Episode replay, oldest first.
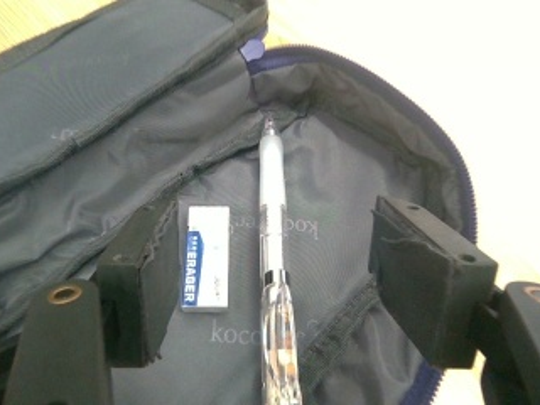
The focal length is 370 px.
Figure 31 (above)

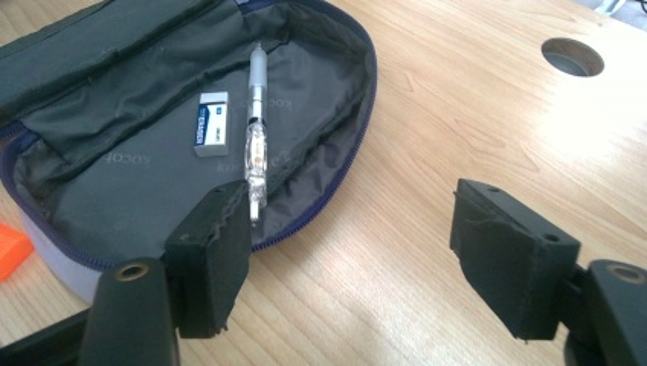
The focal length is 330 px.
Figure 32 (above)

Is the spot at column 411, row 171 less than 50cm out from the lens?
Yes

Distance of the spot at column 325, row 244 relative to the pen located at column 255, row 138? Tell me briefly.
7.1cm

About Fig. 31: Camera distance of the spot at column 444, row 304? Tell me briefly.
Its depth is about 7.6cm.

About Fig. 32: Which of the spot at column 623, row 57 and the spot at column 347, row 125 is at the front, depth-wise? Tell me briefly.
The spot at column 347, row 125 is in front.

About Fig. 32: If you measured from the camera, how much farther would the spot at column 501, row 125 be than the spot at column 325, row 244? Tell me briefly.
Roughly 5.1cm.

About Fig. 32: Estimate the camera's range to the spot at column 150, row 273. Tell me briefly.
Looks like 6.5cm.

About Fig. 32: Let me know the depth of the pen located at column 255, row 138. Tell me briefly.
18.5cm, roughly.

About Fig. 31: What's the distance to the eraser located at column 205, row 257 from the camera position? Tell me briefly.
About 14.5cm.

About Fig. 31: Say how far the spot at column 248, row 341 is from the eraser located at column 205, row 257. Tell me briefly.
It's about 3.6cm.

